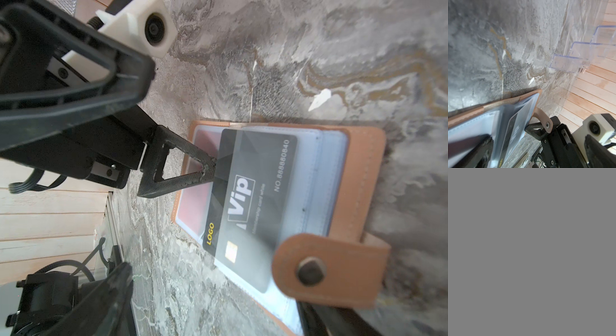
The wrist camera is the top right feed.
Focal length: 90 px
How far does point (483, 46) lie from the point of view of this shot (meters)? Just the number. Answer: 0.064
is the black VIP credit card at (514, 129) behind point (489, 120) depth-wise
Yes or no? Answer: Yes
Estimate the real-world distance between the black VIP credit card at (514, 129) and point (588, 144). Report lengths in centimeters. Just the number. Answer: 9.1
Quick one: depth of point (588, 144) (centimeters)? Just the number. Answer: 8.3
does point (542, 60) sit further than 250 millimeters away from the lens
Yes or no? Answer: No
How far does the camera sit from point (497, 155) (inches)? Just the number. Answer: 5.0
